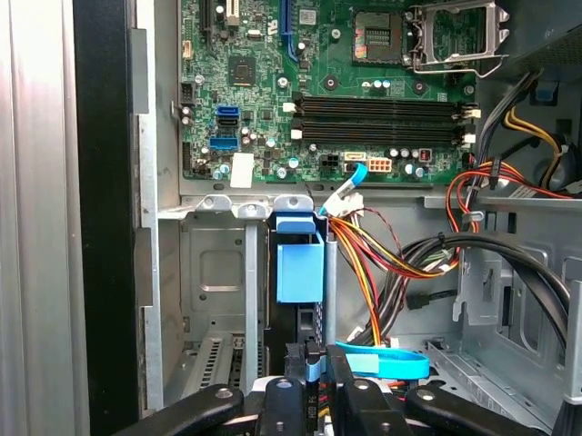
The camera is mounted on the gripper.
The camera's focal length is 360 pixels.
Input: Is the camera more than 0.49 m away from the spot at pixel (553,140)? Return a boolean.
Output: false
Input: From the camera, how far is the spot at pixel (148,292)?
Output: 0.144 m
Input: The spot at pixel (381,218) is how far from the camera?
Output: 0.315 m
